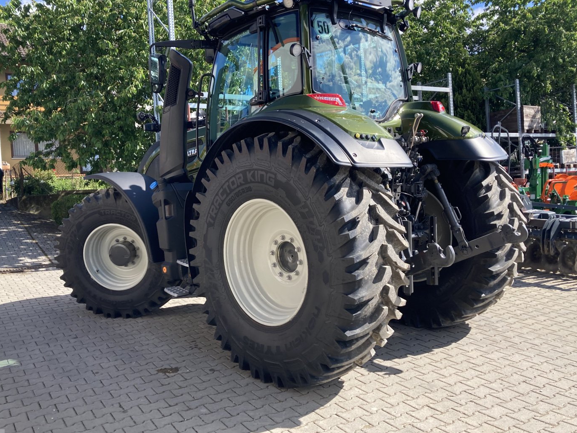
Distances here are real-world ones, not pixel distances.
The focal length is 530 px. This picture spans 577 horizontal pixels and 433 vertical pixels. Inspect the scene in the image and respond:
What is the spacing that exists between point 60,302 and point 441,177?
462 cm

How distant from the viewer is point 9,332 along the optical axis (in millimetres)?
5067

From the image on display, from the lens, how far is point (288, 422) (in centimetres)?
314

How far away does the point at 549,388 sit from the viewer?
3.48 meters

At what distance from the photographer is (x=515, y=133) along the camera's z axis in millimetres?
15312

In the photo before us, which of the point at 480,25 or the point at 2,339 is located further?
the point at 480,25

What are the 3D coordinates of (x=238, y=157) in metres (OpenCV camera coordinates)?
(-0.35, -0.41, 3.66)

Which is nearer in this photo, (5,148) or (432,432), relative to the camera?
(432,432)

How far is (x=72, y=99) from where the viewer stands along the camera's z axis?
1009 centimetres

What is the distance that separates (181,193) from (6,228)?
9.48 m

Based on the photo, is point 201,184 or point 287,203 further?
point 201,184

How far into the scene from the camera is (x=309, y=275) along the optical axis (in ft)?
10.7

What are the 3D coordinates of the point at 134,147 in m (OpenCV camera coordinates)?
(-2.95, -1.33, 10.06)

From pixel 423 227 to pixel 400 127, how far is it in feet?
2.78

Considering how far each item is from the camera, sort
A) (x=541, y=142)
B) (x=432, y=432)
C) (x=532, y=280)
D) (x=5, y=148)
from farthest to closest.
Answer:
1. (x=5, y=148)
2. (x=541, y=142)
3. (x=532, y=280)
4. (x=432, y=432)

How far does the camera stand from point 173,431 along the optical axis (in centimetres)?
305

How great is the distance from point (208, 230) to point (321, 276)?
3.55ft

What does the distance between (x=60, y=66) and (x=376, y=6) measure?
7848mm

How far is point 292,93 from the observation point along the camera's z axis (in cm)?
386

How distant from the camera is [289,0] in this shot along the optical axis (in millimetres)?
3673

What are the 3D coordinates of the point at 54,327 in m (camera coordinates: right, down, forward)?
(-2.33, 1.10, 5.20)

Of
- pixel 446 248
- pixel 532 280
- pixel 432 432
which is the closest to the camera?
pixel 432 432

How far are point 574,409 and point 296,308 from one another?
1772mm
